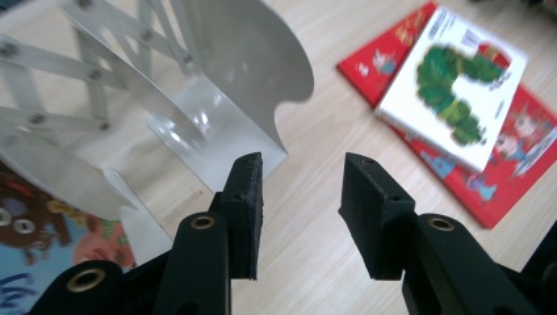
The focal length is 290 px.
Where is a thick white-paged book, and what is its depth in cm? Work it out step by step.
Location: (447, 100)
Edge pixels: (406, 60), (505, 115)
Apparent size = sqrt((505 - 406)**2 + (115 - 60)**2) = 113 px
Real size ~ 12.6 cm
Distance = focal length * real size / apparent size = 290 * 12.6 / 113 = 32.3 cm
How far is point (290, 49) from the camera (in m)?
0.16
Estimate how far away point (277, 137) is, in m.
0.30
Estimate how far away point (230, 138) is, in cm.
30.8
